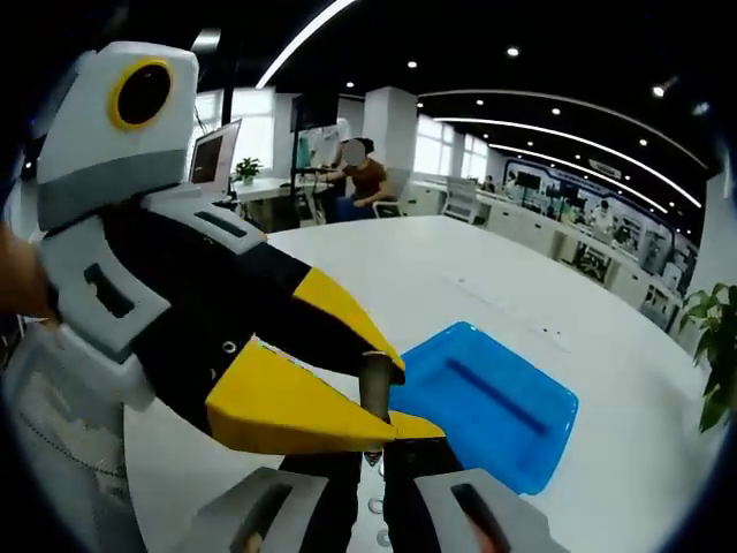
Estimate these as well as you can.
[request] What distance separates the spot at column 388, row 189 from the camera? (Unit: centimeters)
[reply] ~203.3cm
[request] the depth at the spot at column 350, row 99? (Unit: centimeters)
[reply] ~371.1cm
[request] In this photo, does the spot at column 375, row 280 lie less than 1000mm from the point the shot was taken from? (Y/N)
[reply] Y
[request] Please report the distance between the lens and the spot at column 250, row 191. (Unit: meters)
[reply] ~1.835m
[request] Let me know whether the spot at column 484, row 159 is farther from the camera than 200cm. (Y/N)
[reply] Y
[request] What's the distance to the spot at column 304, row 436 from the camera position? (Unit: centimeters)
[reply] ~4.7cm
